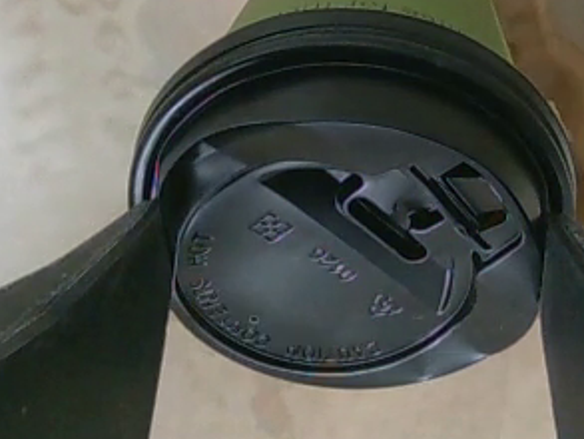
Distance of the spot at (453, 344) from the lens?

15.7 cm.

Is the spot at (10, 314) farther from the camera than the spot at (323, 38), or is it the other way around?

The spot at (323, 38).

how far away is the spot at (309, 234) from the camera in this shot

14.3 cm.

Which lies at the greater depth: the spot at (46, 410) or the spot at (224, 152)?

The spot at (224, 152).

Could you estimate how far the spot at (343, 188) is from the camera?

13.5 cm.

How long would a straight line from the spot at (10, 314) to the spot at (46, 410) be?

1.3 cm.

